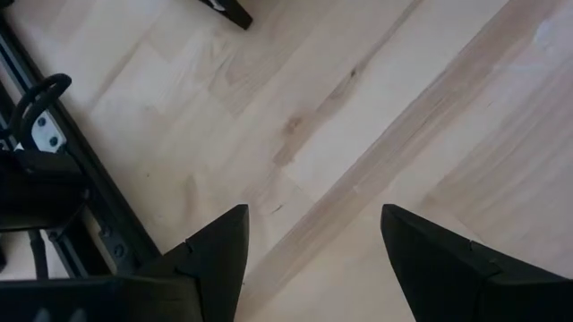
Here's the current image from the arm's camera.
Prompt: I'm checking: the spot at (511, 71) further than 0.23m from the camera?
Response: nope

Prompt: Guess how far the spot at (100, 243) is from the lens.
Response: 0.253m

Prompt: How much distance separates the camera from the spot at (312, 91)?
Response: 0.216m

